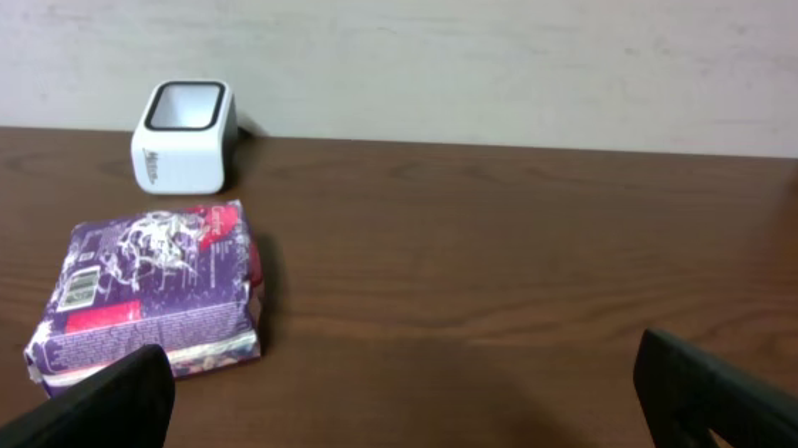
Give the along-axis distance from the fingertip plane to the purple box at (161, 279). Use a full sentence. In the gripper's forward direction, the gap from the tips to the purple box at (161, 279) measures 16.1 cm.
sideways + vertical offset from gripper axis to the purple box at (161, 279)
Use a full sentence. The alignment correction needed for the purple box at (161, 279) in the gripper's frame is 14.0 cm left and 8.0 cm down.
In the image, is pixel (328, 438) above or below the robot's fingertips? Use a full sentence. Pixel (328, 438) appears below the robot's fingertips in the image.
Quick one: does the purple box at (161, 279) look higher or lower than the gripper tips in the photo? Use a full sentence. In the photo, the purple box at (161, 279) appears higher than the gripper tips.
